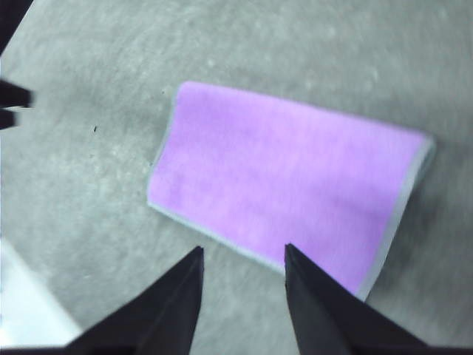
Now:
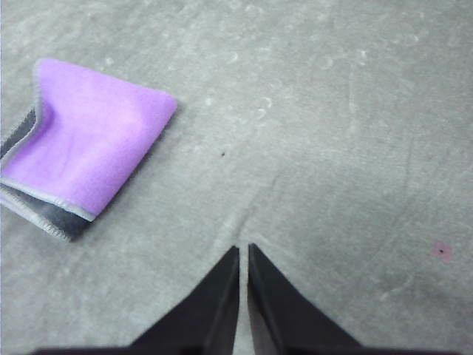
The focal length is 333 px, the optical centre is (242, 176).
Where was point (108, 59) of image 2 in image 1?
[210, 61]
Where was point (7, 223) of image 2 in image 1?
[156, 221]
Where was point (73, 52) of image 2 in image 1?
[180, 61]
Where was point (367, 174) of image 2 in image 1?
out of view
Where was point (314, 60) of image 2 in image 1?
[424, 16]
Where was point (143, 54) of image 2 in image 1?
[240, 49]
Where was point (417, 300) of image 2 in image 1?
out of view
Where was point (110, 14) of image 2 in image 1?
[205, 16]
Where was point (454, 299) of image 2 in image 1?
out of view
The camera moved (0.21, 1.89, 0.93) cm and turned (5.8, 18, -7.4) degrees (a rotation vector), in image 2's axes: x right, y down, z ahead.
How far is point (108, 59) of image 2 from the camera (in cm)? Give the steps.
In image 1: (210, 61)
Lens distortion: small
Without the rotation = (210, 61) rotated by (-5.8, -18, 7.4) degrees = (115, 80)
Shift in y = 80 - 59 = 21 px
Pixels from centre = 80 - 176 = -96 px
Depth = (focal length * move down - pixels from centre * move ahead) / shift = (333 * 1.89 - (-96) * 0.93) / 21 = (629.37 - (-89.28)) / 21 = 718.65 / 21 = 34.2 cm
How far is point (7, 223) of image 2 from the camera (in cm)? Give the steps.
In image 1: (156, 221)
Lens distortion: small
Without the rotation = (156, 221) rotated by (-5.8, -18, 7.4) degrees = (18, 245)
Shift in y = 245 - 223 = 22 px
Pixels from centre = 245 - 176 = 69 px
Depth = (focal length * move down - pixels from centre * move ahead) / shift = (333 * 1.89 - 69 * 0.93) / 22 = (629.37 - 64.17) / 22 = 565.2 / 22 = 25.7 cm
